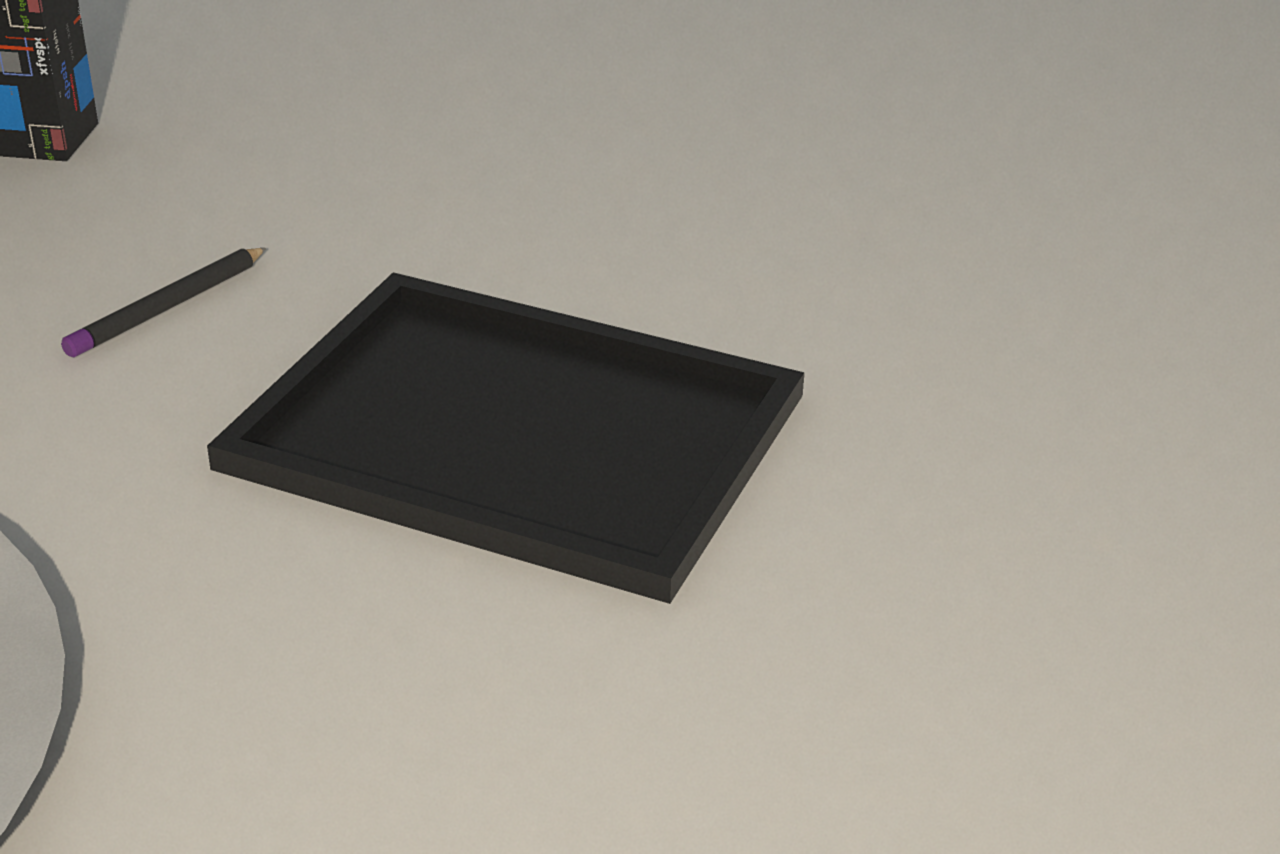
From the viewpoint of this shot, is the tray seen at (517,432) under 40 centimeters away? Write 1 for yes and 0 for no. 0
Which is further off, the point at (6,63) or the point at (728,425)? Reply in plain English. That would be the point at (6,63).
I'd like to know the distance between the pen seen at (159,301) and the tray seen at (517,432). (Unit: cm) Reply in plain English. I get 15.8 centimeters.
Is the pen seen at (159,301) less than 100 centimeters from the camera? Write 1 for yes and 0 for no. 1
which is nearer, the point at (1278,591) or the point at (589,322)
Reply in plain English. The closer one is the point at (1278,591).
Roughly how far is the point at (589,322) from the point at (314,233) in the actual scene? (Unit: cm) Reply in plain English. 14.0 centimeters
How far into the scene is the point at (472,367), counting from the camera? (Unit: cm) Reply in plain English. The camera is 66.5 centimeters from the point at (472,367).
